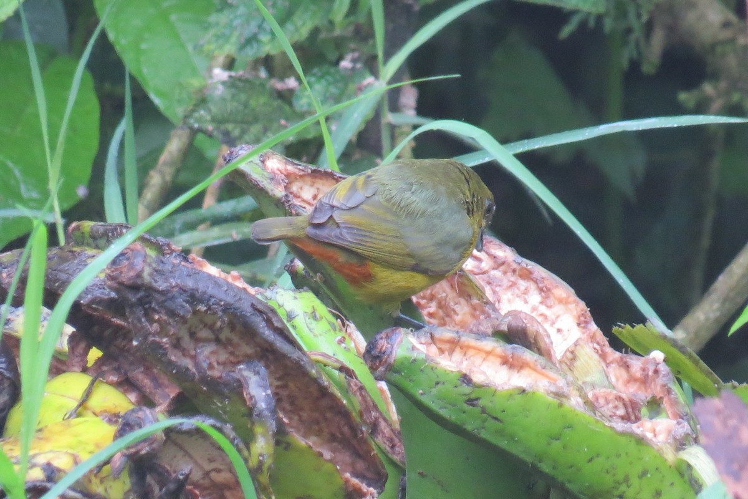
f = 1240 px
<question>How far apart, point to point, are the decaying banana peel at (527, 325) and the point at (264, 43)?
a) 55.2 centimeters
b) 25.5 centimeters</question>
<answer>b</answer>
<question>How much distance lies between the point at (311, 321) and the point at (503, 285), point to point?
a) 3.5 centimeters
b) 7.6 centimeters</question>
<answer>b</answer>
<question>Could you estimate how far the decaying banana peel at (527, 325) is from the camera?
a) 25.4 centimeters
b) 40.0 centimeters
c) 62.8 centimeters
d) 16.2 centimeters</question>
<answer>b</answer>
<question>Need depth of the point at (264, 43) from the camera.
a) 120.0 centimeters
b) 484.3 centimeters
c) 59.7 centimeters
d) 241.1 centimeters</question>
<answer>c</answer>
<question>Estimate how far from the lens the point at (311, 321) is.
a) 44.6 centimeters
b) 5.0 centimeters
c) 10.4 centimeters
d) 21.5 centimeters</question>
<answer>a</answer>
<question>What distance is the point at (503, 285) from the camera at?
a) 101.1 centimeters
b) 46.9 centimeters
c) 217.8 centimeters
d) 21.8 centimeters</question>
<answer>b</answer>
